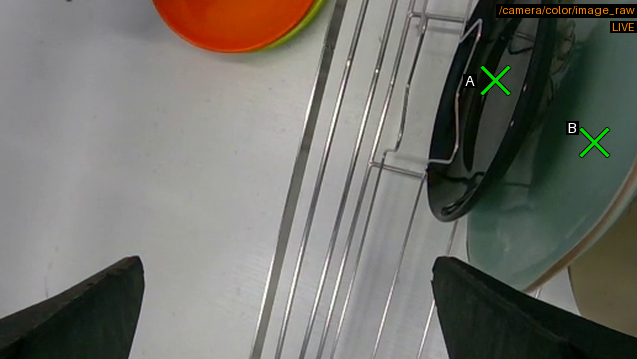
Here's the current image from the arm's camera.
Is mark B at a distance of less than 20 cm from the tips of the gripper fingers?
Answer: yes
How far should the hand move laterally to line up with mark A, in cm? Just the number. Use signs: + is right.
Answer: +10.3
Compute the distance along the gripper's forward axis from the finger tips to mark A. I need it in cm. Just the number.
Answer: 11.6
